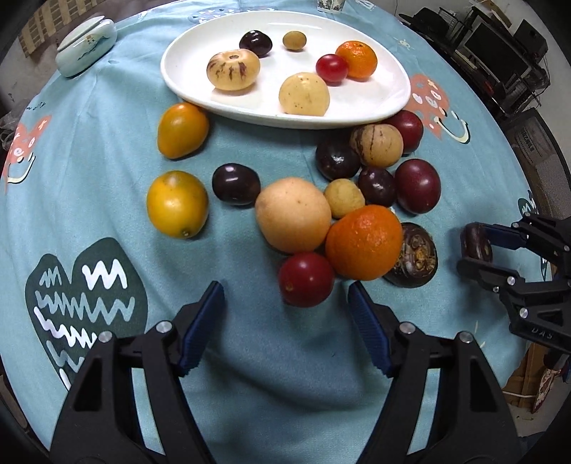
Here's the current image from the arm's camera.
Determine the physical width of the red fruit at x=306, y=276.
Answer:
29mm.
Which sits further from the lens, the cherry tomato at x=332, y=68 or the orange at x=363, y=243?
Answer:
The cherry tomato.
